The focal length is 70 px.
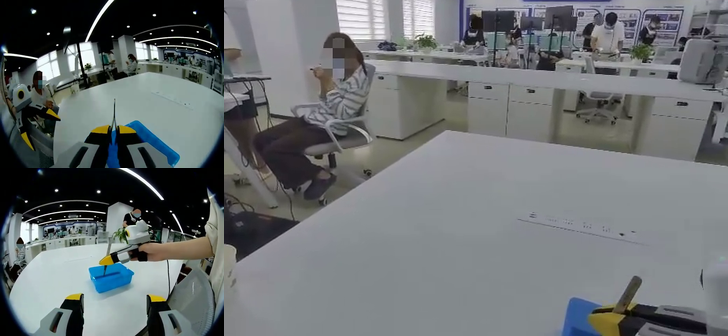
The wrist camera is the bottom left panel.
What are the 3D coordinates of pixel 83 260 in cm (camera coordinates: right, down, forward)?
(-24.3, 0.5, 51.7)

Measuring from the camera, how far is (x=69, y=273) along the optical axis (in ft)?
1.09

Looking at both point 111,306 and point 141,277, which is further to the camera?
point 141,277

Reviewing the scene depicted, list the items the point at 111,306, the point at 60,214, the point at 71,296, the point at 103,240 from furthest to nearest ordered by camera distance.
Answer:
the point at 60,214 > the point at 103,240 > the point at 111,306 > the point at 71,296

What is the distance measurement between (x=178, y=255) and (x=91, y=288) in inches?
12.90

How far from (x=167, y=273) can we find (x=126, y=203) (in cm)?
382.7

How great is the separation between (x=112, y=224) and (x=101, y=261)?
11.013 ft

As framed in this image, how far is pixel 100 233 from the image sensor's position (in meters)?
2.85

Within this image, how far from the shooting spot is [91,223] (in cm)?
459.3

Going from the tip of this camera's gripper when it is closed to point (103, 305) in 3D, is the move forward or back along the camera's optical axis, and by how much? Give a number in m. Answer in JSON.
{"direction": "forward", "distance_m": 0.081}

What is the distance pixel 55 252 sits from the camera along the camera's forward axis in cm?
65.8

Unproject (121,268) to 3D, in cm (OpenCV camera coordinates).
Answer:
(2.7, 4.4, 37.5)

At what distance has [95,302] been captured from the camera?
20.4 centimetres

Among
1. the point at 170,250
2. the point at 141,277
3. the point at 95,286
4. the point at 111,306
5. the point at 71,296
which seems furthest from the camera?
the point at 141,277

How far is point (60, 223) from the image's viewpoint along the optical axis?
3.67 metres

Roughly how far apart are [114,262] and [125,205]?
3.66 m

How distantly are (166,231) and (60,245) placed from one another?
6.77 meters

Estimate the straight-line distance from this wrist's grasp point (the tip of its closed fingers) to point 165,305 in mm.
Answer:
78

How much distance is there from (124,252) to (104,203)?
13.291ft

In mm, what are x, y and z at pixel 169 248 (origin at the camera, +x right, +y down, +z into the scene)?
(155, -32, 174)

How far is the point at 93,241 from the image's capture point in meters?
2.69

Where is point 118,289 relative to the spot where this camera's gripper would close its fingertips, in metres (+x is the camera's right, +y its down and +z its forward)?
(0.007, 0.060, 0.160)

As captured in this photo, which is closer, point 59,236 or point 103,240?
point 103,240

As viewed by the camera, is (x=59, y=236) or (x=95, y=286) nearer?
(x=95, y=286)

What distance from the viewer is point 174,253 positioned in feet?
0.55

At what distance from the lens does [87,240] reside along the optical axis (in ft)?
8.40

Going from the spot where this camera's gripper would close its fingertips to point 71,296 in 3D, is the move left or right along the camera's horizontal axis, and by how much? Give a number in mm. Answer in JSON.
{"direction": "left", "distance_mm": 69}
